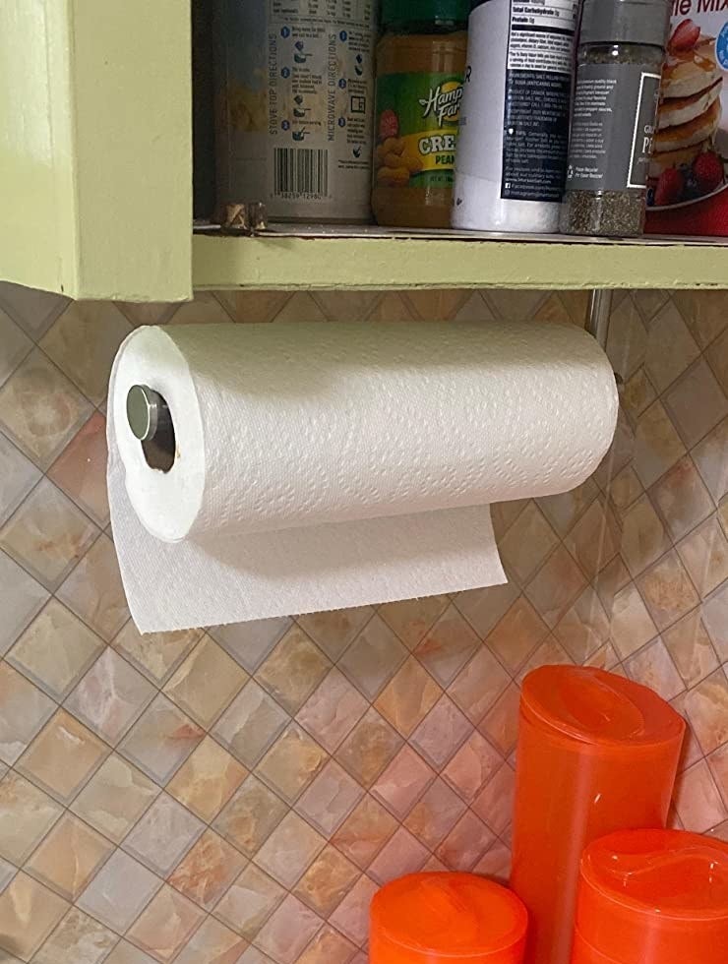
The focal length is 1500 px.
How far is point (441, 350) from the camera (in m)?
0.82
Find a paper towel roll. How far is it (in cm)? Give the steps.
Pixel: (340, 460)
Edges: (112, 512), (616, 397)
Size in pixels = sqrt((616 - 112)**2 + (512 - 397)**2) = 517 px
Real size ~ 28.0 cm
Distance = focal length * real size / size in pixels = 1500 * 28.0 / 517 = 81.2 cm
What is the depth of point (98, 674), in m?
0.97
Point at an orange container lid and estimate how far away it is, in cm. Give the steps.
Pixel: (597, 707)
Edges: (522, 690), (684, 729)
Size in pixels = sqrt((684 - 522)**2 + (729 - 690)**2) = 167 px
Real size ~ 12.2 cm
Distance = focal length * real size / size in pixels = 1500 * 12.2 / 167 = 109.6 cm
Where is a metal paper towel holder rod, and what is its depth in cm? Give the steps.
Pixel: (161, 426)
Edges: (134, 430), (610, 312)
Size in pixels = sqrt((610 - 134)**2 + (430 - 312)**2) = 490 px
Real size ~ 25.3 cm
Distance = focal length * real size / size in pixels = 1500 * 25.3 / 490 = 77.4 cm
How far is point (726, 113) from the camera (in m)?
0.93
